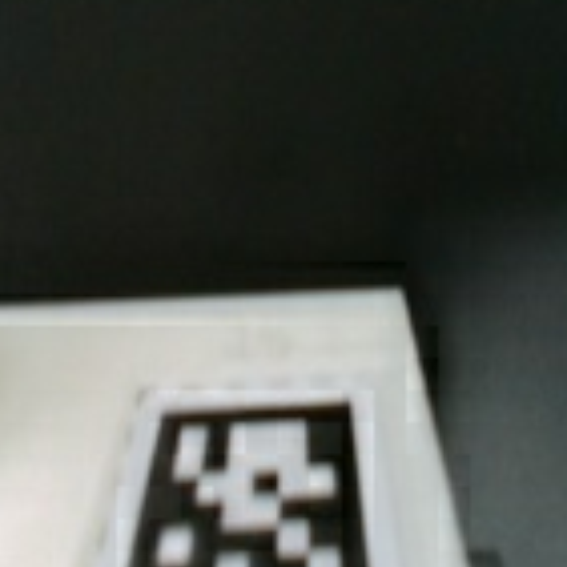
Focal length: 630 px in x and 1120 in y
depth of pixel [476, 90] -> 0.084 m
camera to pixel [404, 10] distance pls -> 0.082 m
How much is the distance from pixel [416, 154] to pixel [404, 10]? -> 0.011 m
